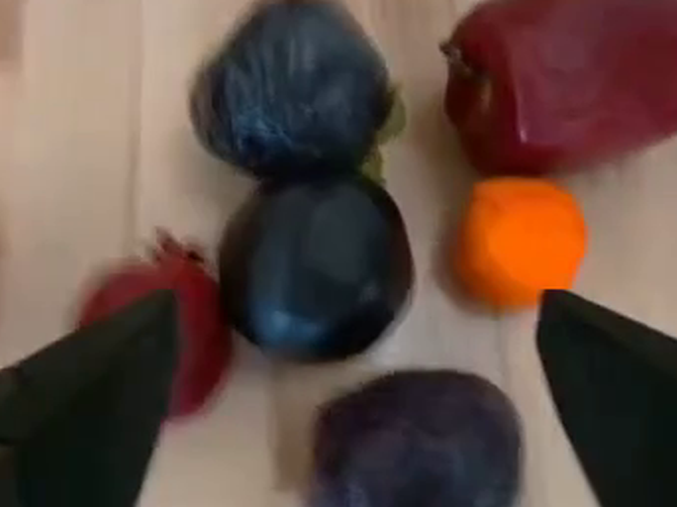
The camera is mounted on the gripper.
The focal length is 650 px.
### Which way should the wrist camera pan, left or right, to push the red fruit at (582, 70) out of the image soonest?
Left.

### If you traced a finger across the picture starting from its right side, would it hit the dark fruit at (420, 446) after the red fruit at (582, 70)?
Yes.

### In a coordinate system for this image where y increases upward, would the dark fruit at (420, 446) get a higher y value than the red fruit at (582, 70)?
No.

